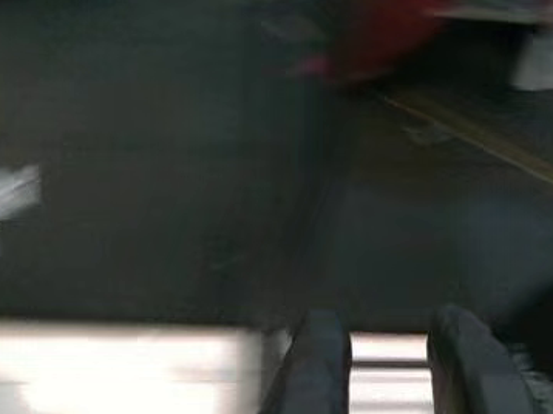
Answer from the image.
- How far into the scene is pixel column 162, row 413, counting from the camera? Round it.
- 85 centimeters
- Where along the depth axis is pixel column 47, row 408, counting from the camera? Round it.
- 86 centimeters
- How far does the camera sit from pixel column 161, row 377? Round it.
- 89 centimeters
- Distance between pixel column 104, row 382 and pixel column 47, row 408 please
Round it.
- 8 centimeters
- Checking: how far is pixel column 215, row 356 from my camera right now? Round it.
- 91 centimeters
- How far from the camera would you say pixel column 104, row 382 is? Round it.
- 88 centimeters
